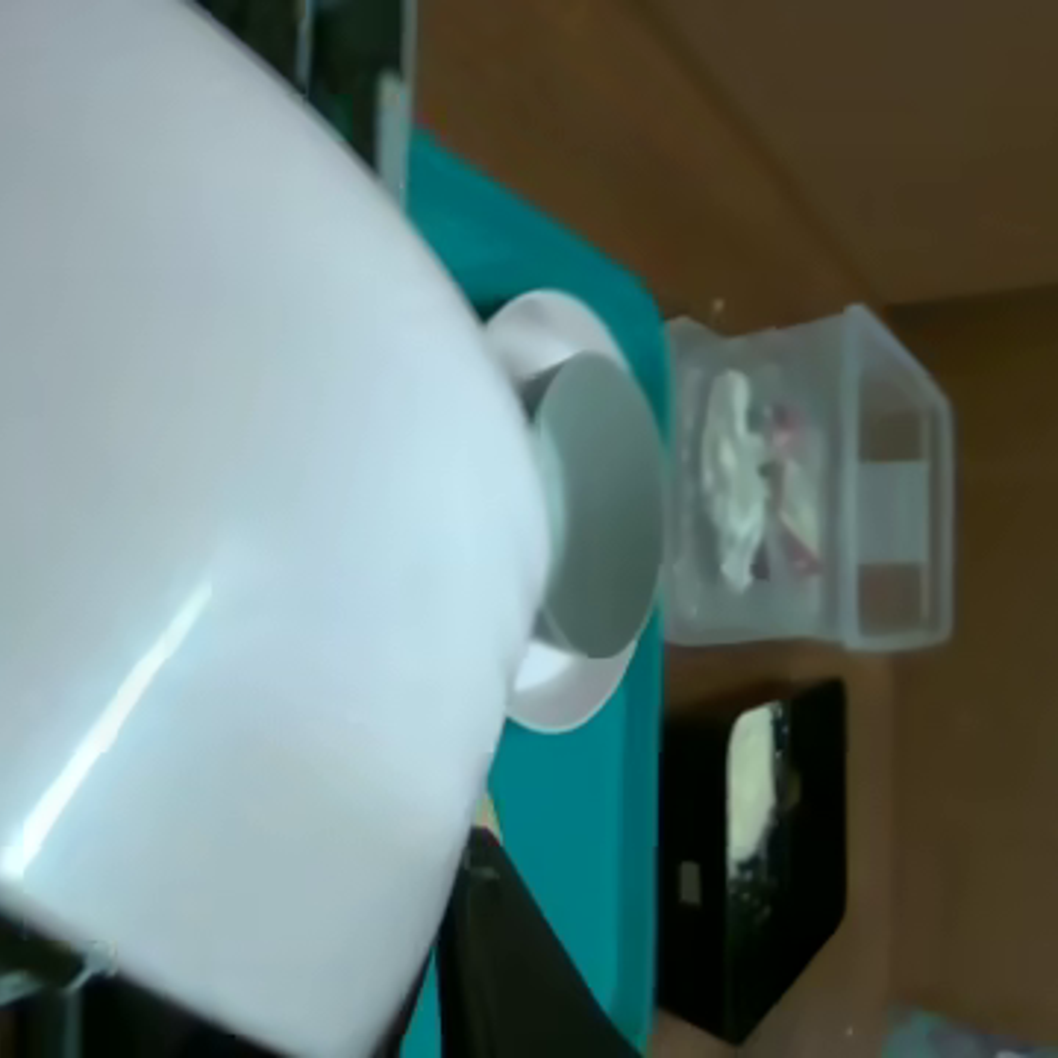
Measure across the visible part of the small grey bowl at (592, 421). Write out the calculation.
True size ≈ 12.6 cm
Edge pixels: (586, 353), (609, 655)
Size in pixels = √((609 − 586)² + (655 − 353)²) = 303 px
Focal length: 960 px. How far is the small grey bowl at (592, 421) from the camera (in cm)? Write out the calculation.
Distance = focal length × true size ÷ size in pixels = 960 × 12.6 ÷ 303 = 39.9 cm
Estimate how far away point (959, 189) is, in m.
0.754
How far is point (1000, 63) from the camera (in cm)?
57.4
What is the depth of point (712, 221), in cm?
62.7
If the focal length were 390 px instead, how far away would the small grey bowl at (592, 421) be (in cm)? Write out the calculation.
Distance = focal length × true size ÷ size in pixels = 390 × 12.6 ÷ 303 = 16.2 cm
